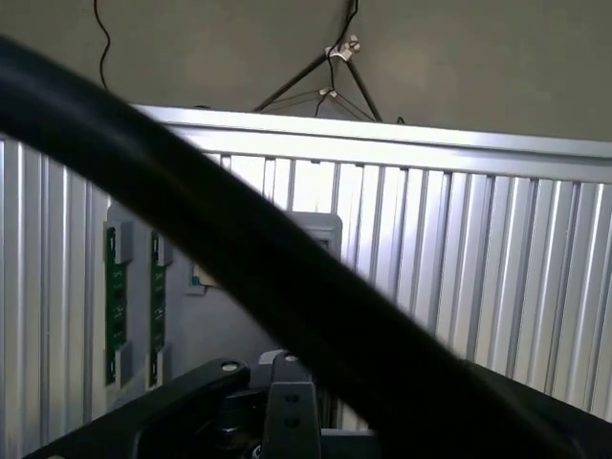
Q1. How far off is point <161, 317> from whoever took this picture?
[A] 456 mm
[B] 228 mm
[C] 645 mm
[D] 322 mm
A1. D

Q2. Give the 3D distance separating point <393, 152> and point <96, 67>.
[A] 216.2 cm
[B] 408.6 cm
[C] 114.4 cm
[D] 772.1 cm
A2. C

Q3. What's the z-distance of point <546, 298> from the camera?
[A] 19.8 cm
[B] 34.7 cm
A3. B

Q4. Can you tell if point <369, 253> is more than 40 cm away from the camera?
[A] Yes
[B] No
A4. B

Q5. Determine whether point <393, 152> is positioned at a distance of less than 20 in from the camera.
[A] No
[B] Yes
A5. B

